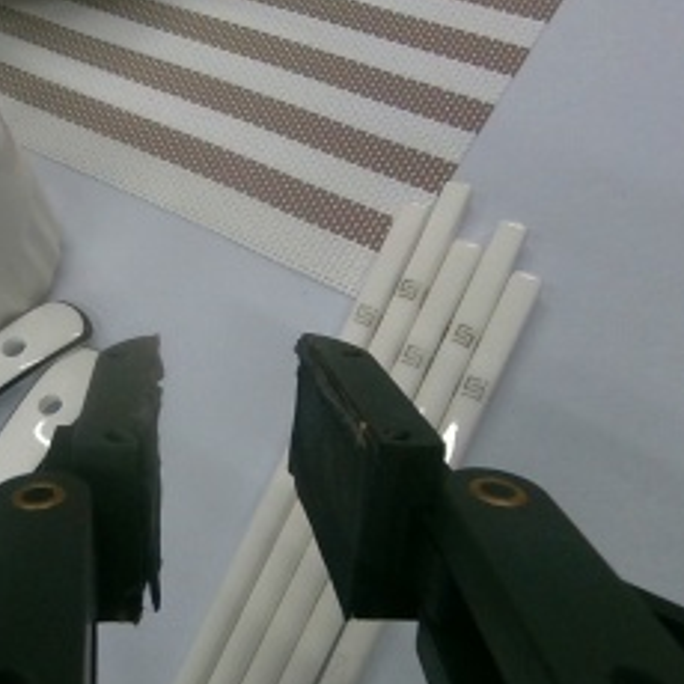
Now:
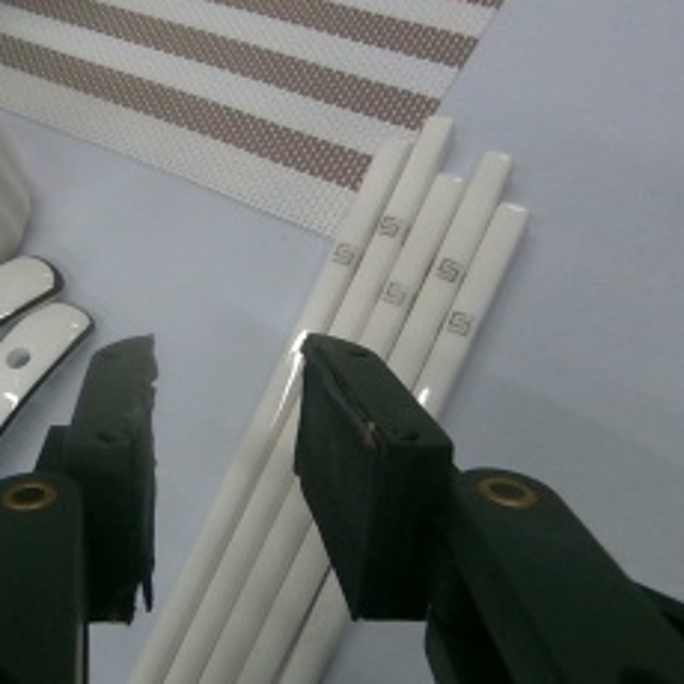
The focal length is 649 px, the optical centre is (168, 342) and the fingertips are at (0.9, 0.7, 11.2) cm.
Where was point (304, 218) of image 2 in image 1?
[326, 275]
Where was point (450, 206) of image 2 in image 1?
[466, 272]
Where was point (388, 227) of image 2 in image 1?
[406, 290]
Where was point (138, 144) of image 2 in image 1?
[164, 193]
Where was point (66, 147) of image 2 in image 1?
[94, 192]
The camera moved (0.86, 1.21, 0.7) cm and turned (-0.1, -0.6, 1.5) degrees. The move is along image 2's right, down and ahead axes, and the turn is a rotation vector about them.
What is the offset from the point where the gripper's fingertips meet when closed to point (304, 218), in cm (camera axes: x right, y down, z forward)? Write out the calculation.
Match in image 1: (326, 275)
Lens distortion: small
Without the rotation = (326, 275) rotated by (0.1, 0.6, -1.5) degrees = (331, 269)
Parallax in y = 269 - 218 = 51 px
Pixels from centre = 269 - 342 = -73 px
Depth = (focal length * move down - pixels from centre * move ahead) / parallax = (649 * 1.21 - (-73) * 0.7) / 51 = (785.29 - (-51.1)) / 51 = 836.39 / 51 = 16.4 cm
Right of the camera = (x - centre x) * depth / focal length = (304 - 168) * 16.4 / 649 = 3.4 cm
Down from the camera = (y - centre y) * depth / focal length = (218 - 342) * 16.4 / 649 = -3.1 cm
From the fingertips = (right, down, depth) - fingertips = (3.4, -3.1, 16.4) - (0.9, 0.7, 11.2) = (2.5, -3.8, 5.2) cm
Would the fingertips close on that exact spot? no
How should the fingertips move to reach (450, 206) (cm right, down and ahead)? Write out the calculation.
Match in image 1: (466, 272)
Lens distortion: small
Without the rotation = (466, 272) rotated by (0.1, 0.6, -1.5) degrees = (472, 263)
Parallax in y = 263 - 206 = 57 px
Pixels from centre = 263 - 342 = -79 px
Depth = (focal length * move down - pixels from centre * move ahead) / parallax = (649 * 1.21 - (-79) * 0.7) / 57 = (785.29 - (-55.3)) / 57 = 840.59 / 57 = 14.7 cm
Right of the camera = (x - centre x) * depth / focal length = (450 - 168) * 14.7 / 649 = 6.4 cm
Down from the camera = (y - centre y) * depth / focal length = (206 - 342) * 14.7 / 649 = -3.1 cm
From the fingertips = (right, down, depth) - fingertips = (6.4, -3.1, 14.7) - (0.9, 0.7, 11.2) = (5.5, -3.8, 3.5) cm
Would the fingertips close on that exact spot? no
